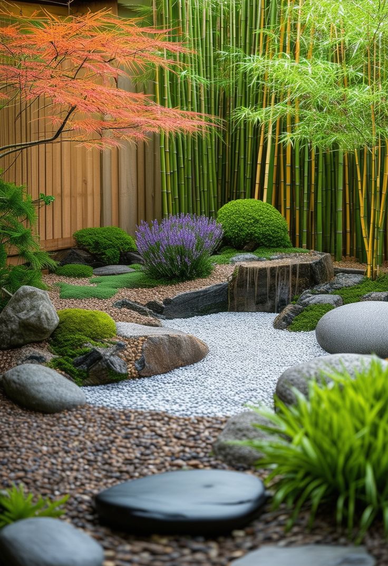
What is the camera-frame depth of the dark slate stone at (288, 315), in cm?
481.6
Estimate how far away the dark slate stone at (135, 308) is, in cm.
480.9
